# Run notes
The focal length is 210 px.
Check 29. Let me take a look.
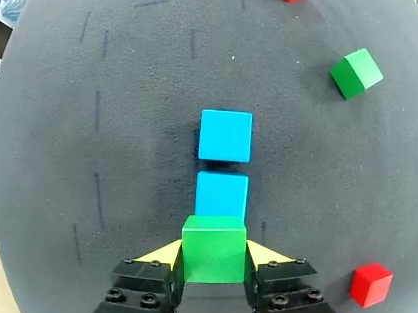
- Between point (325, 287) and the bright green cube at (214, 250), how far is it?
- 5.3 inches or so.
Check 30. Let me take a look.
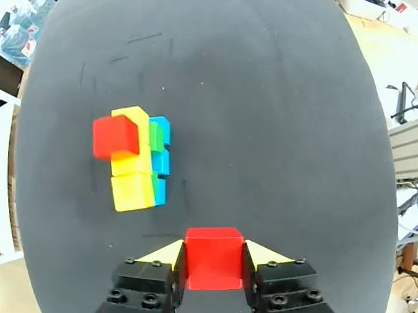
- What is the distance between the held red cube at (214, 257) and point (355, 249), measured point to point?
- 10.1 inches
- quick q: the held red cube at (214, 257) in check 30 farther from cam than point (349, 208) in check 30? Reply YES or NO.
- NO
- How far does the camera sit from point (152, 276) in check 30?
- Somewhere near 2.9 inches.
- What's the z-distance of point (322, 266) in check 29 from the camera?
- I'd estimate 5.7 inches.
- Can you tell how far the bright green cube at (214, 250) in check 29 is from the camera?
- Approximately 3.8 inches.
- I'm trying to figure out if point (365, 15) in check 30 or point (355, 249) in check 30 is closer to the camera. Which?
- Point (355, 249) in check 30 is closer to the camera.
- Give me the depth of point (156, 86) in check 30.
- Its depth is about 11.1 inches.
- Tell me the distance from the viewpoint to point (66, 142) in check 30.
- That's 11.0 inches.
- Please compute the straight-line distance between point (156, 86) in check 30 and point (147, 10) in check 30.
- About 7.1 inches.
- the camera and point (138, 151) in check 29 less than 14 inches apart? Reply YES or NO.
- YES
